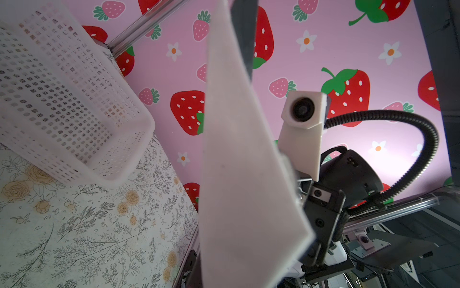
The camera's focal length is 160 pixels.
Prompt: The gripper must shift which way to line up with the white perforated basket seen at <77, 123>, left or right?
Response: left

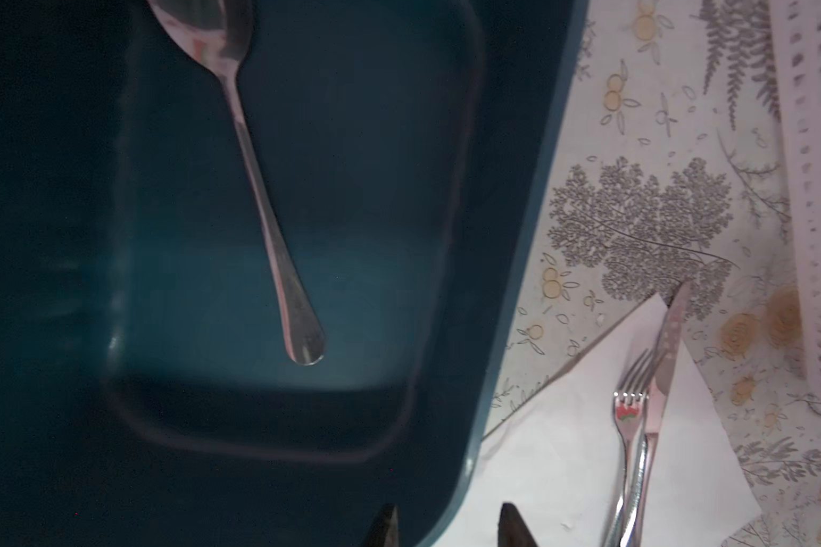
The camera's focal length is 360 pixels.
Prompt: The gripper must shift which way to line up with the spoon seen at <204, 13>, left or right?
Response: left

